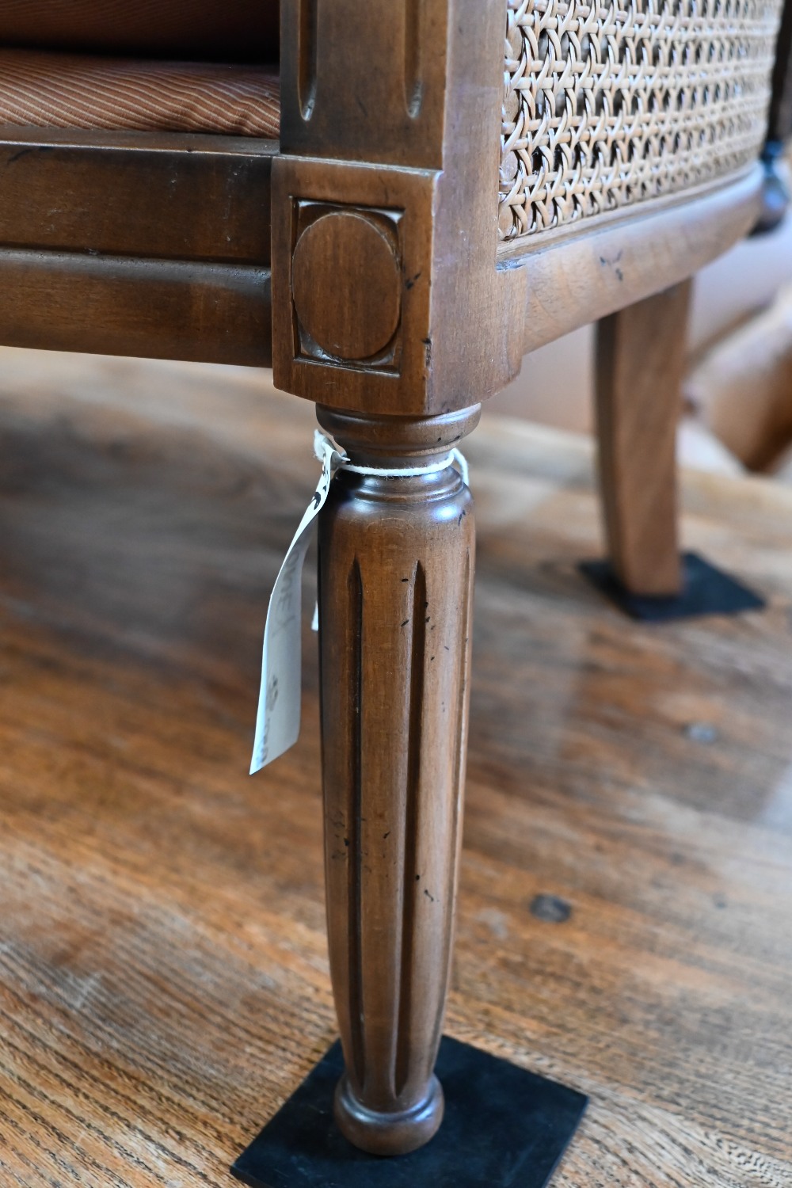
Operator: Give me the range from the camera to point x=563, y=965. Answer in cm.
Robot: 74.0 centimeters
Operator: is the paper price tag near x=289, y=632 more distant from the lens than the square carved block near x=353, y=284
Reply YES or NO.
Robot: YES
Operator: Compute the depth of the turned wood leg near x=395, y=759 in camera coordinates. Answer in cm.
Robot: 55.2 centimeters
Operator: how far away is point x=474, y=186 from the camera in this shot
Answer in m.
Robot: 0.492 meters
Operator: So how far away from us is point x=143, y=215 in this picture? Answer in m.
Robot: 0.524 meters
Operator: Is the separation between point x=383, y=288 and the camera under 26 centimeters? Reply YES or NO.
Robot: NO
